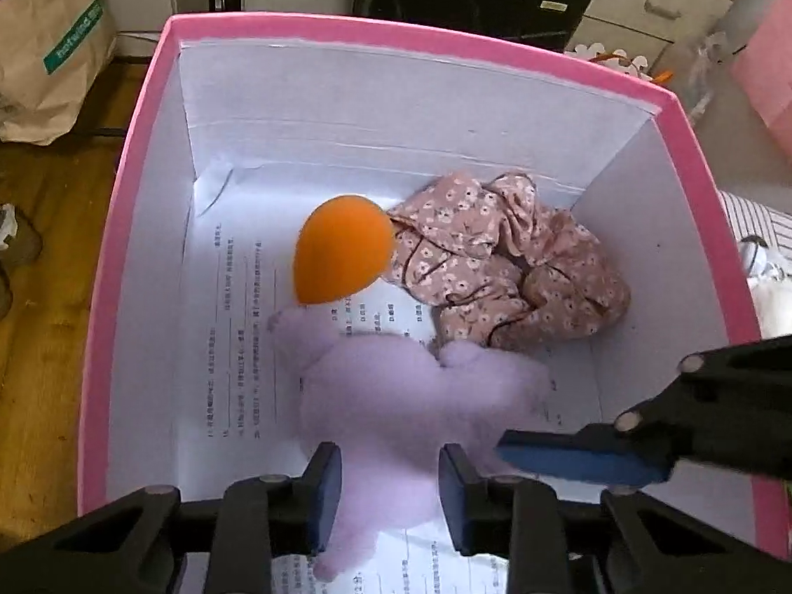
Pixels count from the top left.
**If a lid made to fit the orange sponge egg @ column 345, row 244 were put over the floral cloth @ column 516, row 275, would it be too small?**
yes

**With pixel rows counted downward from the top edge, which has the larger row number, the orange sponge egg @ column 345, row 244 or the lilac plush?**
the lilac plush

